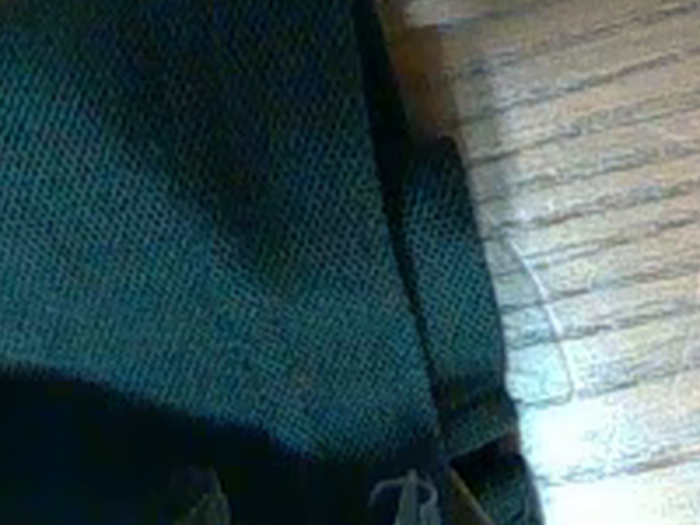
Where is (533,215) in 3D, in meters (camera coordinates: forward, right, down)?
(0.138, 0.022, -0.006)

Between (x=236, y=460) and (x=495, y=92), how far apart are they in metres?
0.055

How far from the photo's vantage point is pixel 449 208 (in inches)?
5.15

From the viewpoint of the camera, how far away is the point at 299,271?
127mm

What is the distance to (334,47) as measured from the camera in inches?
4.64

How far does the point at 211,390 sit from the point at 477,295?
0.110 ft

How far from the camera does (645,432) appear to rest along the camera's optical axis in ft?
0.506

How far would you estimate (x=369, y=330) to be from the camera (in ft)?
0.430

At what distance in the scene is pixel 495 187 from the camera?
0.445 ft

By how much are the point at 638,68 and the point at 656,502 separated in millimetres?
63

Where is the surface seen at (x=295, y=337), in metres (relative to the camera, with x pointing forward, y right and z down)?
(0.132, -0.006, 0.008)

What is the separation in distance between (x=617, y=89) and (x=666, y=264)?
2.4cm

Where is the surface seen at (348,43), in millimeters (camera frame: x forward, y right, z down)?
(118, 0, -23)

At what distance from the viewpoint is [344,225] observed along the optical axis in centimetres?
12.5

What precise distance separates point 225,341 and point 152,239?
1.6 centimetres

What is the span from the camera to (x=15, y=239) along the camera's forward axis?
127mm

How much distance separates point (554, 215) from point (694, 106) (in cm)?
2.1

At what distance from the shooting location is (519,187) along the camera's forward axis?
136 mm
